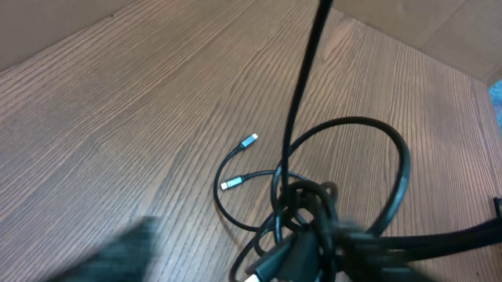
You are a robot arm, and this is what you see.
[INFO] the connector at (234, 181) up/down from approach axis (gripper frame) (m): 0.12 down
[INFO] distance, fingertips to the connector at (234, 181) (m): 0.23
